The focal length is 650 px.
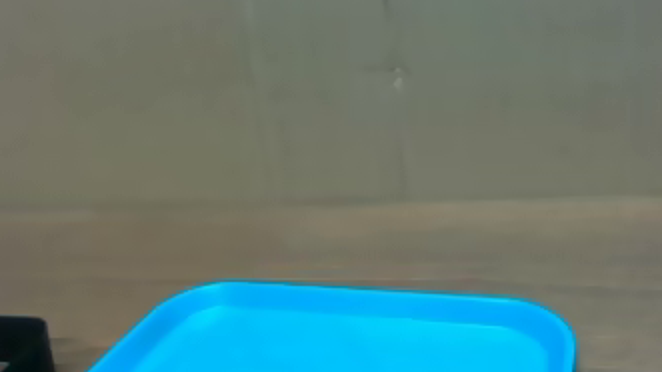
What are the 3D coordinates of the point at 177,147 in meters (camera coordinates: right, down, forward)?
(-0.169, -0.042, 0.719)

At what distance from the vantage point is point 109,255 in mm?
643

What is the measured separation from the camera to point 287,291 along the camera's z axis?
1.586 feet

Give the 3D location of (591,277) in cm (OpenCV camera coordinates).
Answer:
(18.9, 6.6, 46.3)

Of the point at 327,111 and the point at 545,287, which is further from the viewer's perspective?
the point at 327,111

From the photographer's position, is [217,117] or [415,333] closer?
[415,333]

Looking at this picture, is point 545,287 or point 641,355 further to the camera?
point 545,287

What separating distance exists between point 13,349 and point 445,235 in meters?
0.351

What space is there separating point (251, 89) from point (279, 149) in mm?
67

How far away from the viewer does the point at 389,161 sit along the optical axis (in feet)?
2.104

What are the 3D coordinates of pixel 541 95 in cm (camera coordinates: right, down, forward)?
(18.4, -7.9, 57.1)

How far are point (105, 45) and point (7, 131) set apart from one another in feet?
0.645

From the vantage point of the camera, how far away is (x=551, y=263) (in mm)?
491

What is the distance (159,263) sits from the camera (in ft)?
1.981

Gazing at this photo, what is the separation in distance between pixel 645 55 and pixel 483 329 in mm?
280

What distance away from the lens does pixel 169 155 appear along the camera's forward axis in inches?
28.58

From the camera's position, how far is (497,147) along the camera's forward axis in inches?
23.66

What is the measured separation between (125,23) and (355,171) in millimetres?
283

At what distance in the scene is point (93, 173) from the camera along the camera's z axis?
0.772m

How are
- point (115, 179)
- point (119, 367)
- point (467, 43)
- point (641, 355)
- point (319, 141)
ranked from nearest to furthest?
point (641, 355) < point (119, 367) < point (467, 43) < point (319, 141) < point (115, 179)

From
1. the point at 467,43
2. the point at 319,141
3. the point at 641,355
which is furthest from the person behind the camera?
the point at 319,141

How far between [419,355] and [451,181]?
0.841 feet

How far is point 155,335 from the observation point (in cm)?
46.7
